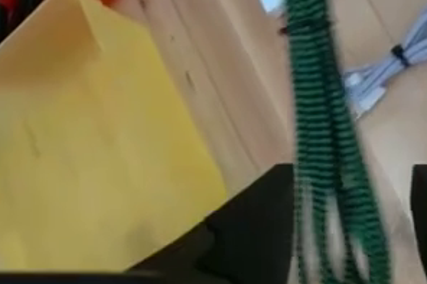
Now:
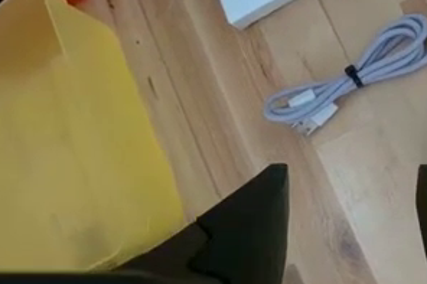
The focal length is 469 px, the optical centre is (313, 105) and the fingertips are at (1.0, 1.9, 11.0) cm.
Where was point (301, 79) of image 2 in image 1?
[344, 63]
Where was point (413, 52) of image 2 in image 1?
out of view
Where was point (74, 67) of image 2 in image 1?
[112, 67]
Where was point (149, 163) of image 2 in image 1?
[194, 160]
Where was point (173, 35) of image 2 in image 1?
[209, 29]
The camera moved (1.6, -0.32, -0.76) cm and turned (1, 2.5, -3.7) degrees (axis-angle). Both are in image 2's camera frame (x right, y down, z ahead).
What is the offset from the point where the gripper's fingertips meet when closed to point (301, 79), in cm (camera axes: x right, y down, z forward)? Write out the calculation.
Match in image 1: (344, 63)
Lens distortion: small
Without the rotation = (344, 63) rotated by (-1, -2.5, 3.7) degrees = (326, 73)
Disparity in x = 326 - 301 = 25 px
Pixels from centre = 326 - 313 = 13 px
Depth = (focal length × move right - pixels from centre × move ahead) / disparity = (469 × 1.6 - 13 × (-0.76)) / 25 = (750.4 - (-9.88)) / 25 = 760.28 / 25 = 30.4 cm
Right of the camera = (x - centre x) × depth / focal length = (301 - 313) × 30.4 / 469 = -0.8 cm
Down from the camera = (y - centre y) × depth / focal length = (79 - 105) × 30.4 / 469 = -1.7 cm
Offset = (right, down, depth) - fingertips = (-0.8, -1.7, 30.4) - (1.0, 1.9, 11.0) = (-1.8, -3.6, 19.4) cm
Is that point where the fingertips would close? no
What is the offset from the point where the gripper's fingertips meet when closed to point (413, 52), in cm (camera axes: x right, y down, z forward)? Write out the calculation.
Match in image 1: out of view, so can't triangulate
Estimated depth ≈ 27.3 cm
Right of the camera = (x - centre x) × depth / focal length = (413 - 313) × 27.3 / 469 = 5.8 cm
Down from the camera = (y - centre y) × depth / focal length = (52 - 105) × 27.3 / 469 = -3.1 cm
Offset = (right, down, depth) - fingertips = (5.8, -3.1, 27.3) - (1.0, 1.9, 11.0) = (4.8, -5.0, 16.3) cm
Is that point where the fingertips would close? no
